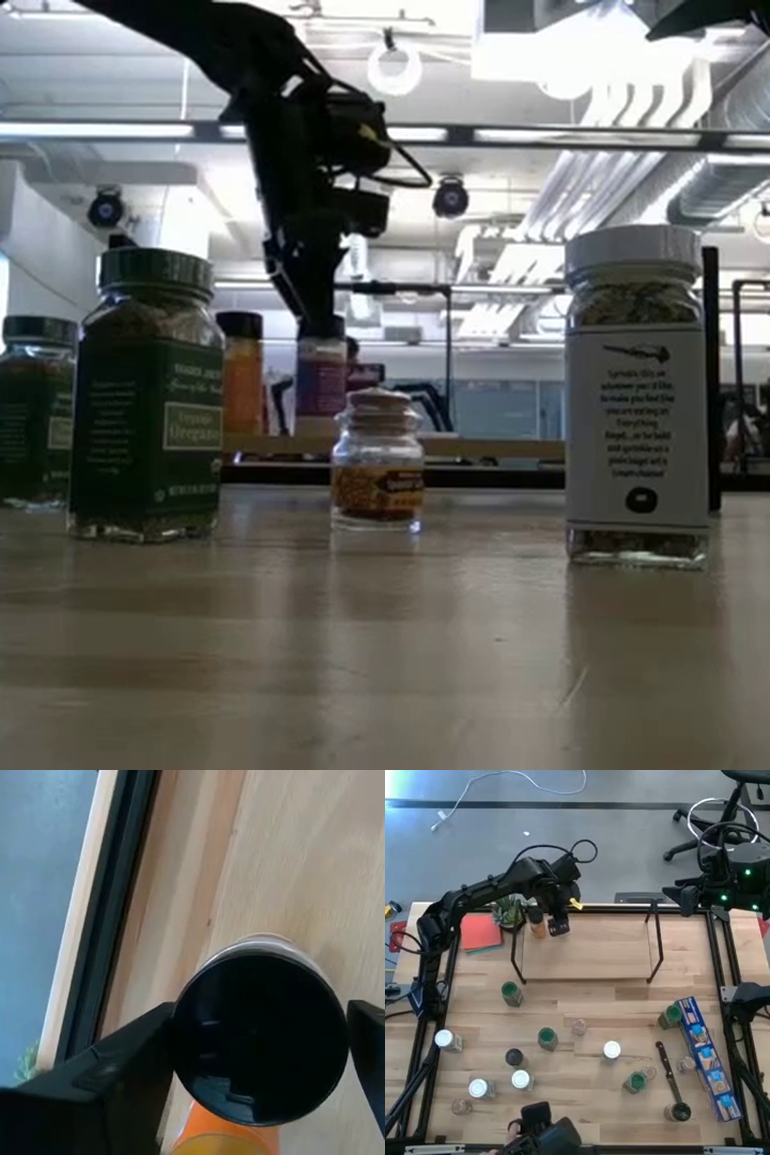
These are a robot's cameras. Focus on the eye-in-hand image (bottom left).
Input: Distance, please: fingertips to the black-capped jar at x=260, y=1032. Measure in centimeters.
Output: 2.4 cm in a straight line.
